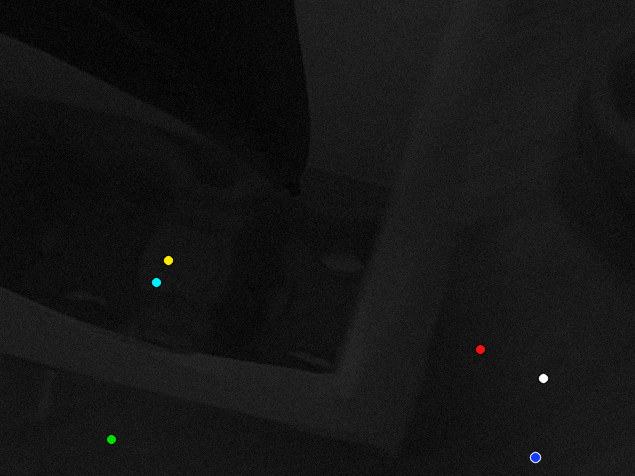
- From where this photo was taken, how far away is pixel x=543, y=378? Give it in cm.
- 38.4 cm
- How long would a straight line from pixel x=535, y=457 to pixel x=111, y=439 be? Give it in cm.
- 19.3 cm
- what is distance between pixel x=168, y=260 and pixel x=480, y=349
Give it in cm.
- 14.5 cm
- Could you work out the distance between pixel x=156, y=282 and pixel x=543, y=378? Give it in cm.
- 17.8 cm
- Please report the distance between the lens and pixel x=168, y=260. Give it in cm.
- 37.9 cm
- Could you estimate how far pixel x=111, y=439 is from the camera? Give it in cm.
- 40.4 cm
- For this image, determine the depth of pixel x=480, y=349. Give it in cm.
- 39.2 cm
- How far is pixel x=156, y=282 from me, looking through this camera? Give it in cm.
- 37.9 cm
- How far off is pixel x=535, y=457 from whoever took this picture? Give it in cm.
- 37.5 cm
